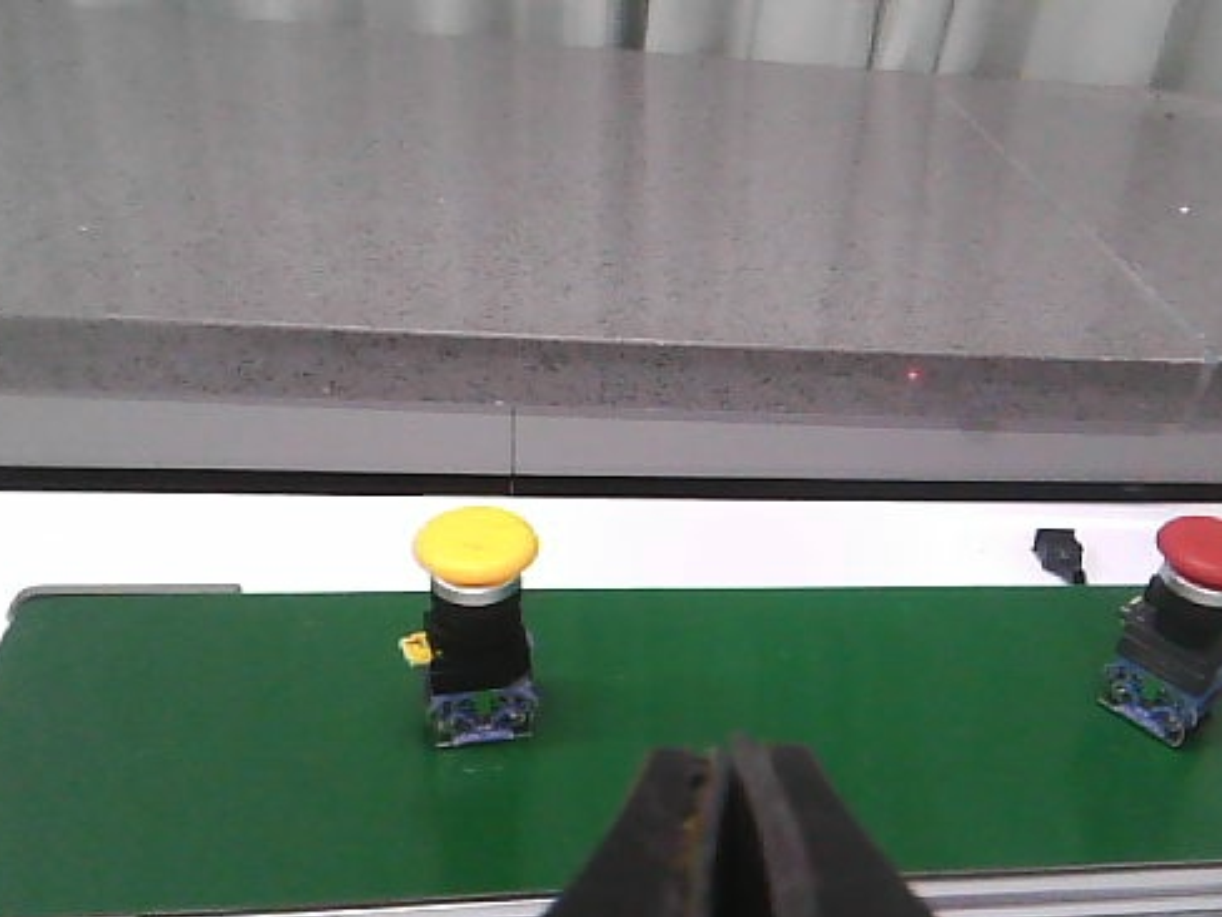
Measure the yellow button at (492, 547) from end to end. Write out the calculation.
Physical size ≈ 3.7 cm
Opposite edges: (414, 547), (537, 547)
Size in pixels = 537 − 414 = 123 px
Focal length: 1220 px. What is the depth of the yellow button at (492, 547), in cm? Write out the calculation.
Distance = focal length × physical size ÷ size in pixels = 1220 × 3.7 ÷ 123 = 36.7 cm
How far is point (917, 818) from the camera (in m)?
0.396
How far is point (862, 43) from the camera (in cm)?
116.4
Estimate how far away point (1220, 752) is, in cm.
43.0
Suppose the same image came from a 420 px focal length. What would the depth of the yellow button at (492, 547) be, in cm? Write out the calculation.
Distance = focal length × physical size ÷ size in pixels = 420 × 3.7 ÷ 123 = 12.6 cm
